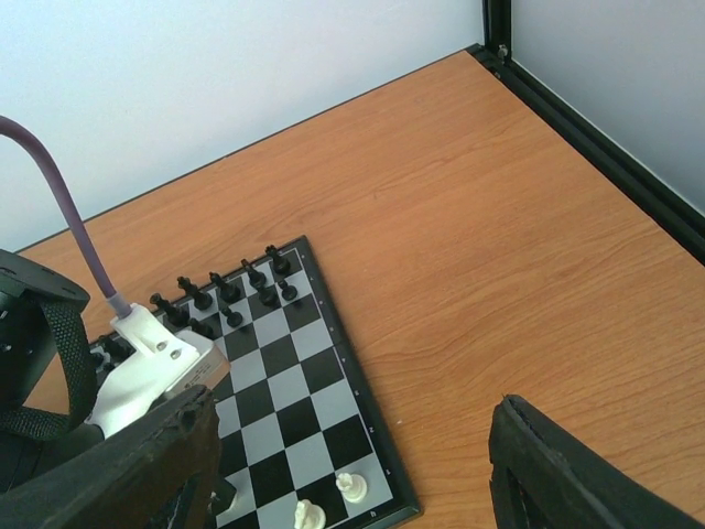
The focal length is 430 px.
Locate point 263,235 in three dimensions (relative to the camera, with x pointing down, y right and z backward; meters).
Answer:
(-0.032, -0.103, -0.505)

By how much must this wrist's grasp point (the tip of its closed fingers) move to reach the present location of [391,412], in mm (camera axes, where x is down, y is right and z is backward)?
(86, 30, -244)

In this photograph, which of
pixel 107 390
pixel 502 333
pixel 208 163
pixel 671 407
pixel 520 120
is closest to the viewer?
pixel 107 390

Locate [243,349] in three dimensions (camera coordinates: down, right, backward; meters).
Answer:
(0.080, -0.100, -0.397)

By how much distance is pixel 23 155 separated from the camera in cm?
57.8

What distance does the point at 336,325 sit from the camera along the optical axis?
38.4 centimetres

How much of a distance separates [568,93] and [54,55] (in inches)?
24.82

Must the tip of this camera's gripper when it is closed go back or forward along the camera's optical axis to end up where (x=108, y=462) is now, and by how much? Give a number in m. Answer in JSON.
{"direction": "back", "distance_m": 0.036}

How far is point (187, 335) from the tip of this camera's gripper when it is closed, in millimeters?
209

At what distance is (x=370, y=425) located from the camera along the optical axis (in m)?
0.322

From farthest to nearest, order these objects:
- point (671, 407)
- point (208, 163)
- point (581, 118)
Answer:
point (208, 163) > point (581, 118) > point (671, 407)

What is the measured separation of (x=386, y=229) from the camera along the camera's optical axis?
45.4 centimetres

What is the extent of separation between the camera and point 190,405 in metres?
0.080

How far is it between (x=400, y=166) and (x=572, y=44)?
25.0 centimetres

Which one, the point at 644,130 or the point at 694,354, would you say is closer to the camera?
the point at 694,354

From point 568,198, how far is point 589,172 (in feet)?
0.131

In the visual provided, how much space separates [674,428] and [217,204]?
517mm

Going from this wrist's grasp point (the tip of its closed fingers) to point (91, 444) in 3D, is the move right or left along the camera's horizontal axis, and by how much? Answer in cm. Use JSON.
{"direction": "left", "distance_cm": 14.0}

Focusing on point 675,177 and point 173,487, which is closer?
point 173,487

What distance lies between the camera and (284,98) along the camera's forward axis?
622 millimetres

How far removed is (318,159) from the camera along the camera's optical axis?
55.9 cm

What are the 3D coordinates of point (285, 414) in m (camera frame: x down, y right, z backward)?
(0.123, -0.053, -0.347)

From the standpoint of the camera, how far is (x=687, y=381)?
29.2cm

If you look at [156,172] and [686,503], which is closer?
[686,503]

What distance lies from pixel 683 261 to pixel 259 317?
365 mm

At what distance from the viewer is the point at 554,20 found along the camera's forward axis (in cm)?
51.6
